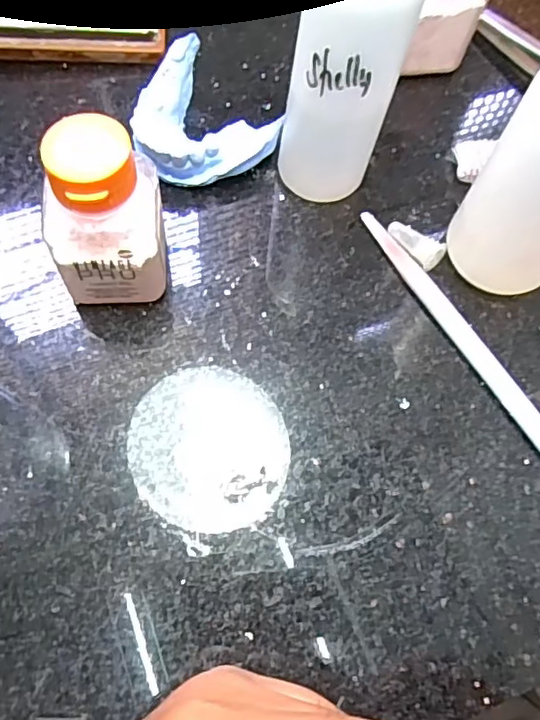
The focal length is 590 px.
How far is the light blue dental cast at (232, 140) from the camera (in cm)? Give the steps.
Opposite edges: (168, 48), (274, 151)
True size ~ 6.8 cm
Size in the image = sqrt((274 - 168)**2 + (151 - 48)**2) = 148 px
Distance = focal length * true size / size in the image = 590 * 6.8 / 148 = 27.1 cm
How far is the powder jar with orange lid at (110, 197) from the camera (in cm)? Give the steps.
Opposite edges: (91, 111), (110, 304)
True size ~ 7.2 cm
Size in the image = sqrt((110 - 91)**2 + (304 - 111)**2) = 194 px
Distance = focal length * true size / size in the image = 590 * 7.2 / 194 = 21.9 cm
